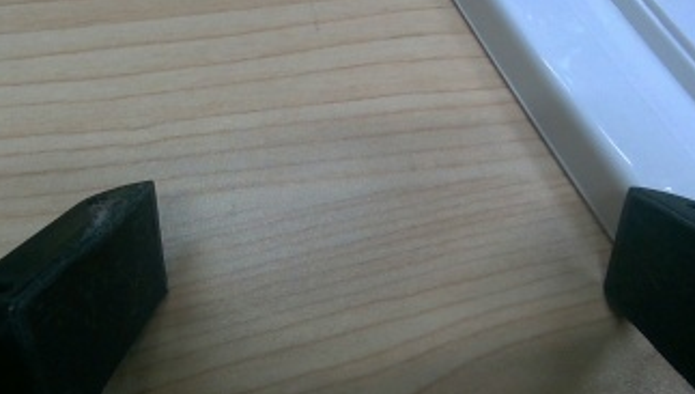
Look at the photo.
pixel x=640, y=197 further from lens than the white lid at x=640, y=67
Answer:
no
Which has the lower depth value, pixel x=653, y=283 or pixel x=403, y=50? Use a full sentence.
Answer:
In the depth comparison of pixel x=653, y=283 and pixel x=403, y=50, the closer one is pixel x=653, y=283.
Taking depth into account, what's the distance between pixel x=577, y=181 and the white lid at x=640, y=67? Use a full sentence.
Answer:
The 3D distance between pixel x=577, y=181 and the white lid at x=640, y=67 comes to 3.4 cm.
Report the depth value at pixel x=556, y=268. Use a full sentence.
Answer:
As far as I can tell, pixel x=556, y=268 is 10.1 cm from the camera.
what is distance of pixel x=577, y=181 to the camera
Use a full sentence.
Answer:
As far as I can tell, pixel x=577, y=181 is 10.8 cm from the camera.
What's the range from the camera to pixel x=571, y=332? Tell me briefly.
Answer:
The image puts pixel x=571, y=332 at a depth of 9.6 cm.
